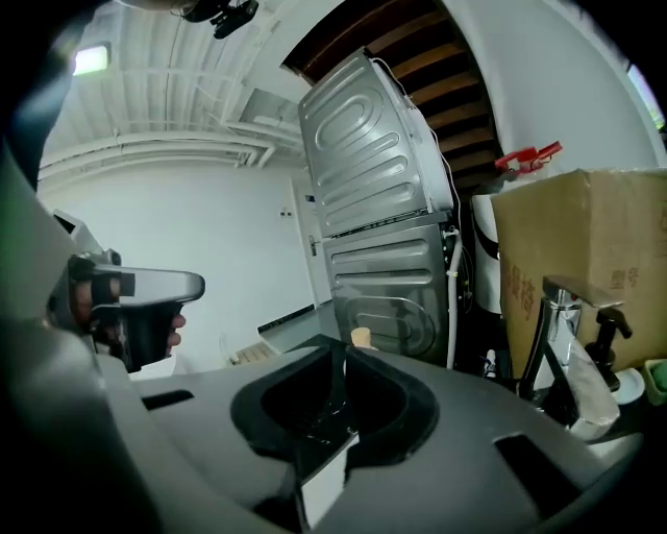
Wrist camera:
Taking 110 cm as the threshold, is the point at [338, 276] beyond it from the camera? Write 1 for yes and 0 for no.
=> 0
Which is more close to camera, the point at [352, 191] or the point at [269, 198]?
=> the point at [352, 191]
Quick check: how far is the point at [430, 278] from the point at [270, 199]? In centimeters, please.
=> 221 cm
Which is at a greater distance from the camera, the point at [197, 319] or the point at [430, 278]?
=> the point at [197, 319]
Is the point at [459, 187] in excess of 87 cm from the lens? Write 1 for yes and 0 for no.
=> 1
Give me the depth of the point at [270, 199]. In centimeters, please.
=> 201 cm
